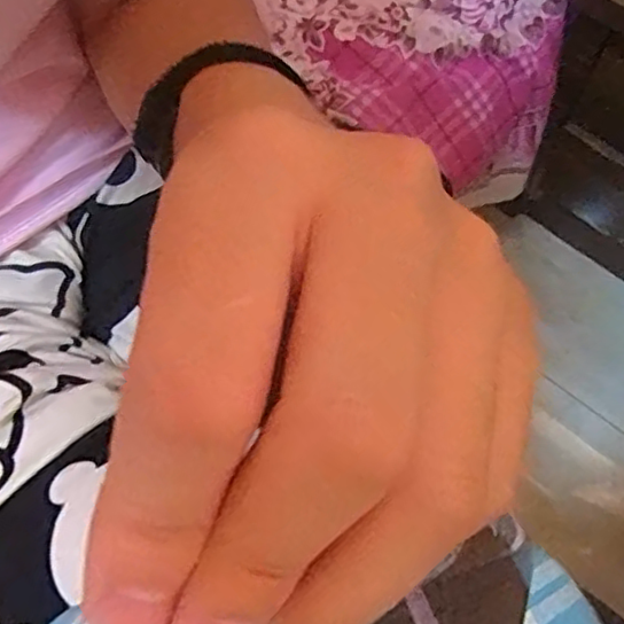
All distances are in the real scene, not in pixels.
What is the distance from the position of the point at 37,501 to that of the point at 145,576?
0.664 ft

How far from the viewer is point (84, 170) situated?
0.37 metres

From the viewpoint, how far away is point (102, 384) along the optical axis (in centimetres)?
33.6

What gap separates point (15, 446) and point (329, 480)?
0.24 meters

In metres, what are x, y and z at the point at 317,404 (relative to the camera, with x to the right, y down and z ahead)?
(0.001, 0.012, 0.098)

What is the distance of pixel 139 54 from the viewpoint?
1.083ft

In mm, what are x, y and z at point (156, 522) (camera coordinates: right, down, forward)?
(-21, 28, 105)

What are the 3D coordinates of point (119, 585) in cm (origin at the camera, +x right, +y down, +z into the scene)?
(-2.7, 3.8, 11.1)

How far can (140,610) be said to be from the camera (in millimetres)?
113

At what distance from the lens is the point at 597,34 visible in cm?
58.8

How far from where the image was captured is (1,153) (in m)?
0.35

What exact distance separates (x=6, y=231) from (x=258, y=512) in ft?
1.01

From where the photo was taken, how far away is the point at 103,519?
10.6cm

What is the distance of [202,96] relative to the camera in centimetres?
25.9

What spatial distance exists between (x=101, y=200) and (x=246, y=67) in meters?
0.16

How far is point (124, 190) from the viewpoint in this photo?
0.39 meters
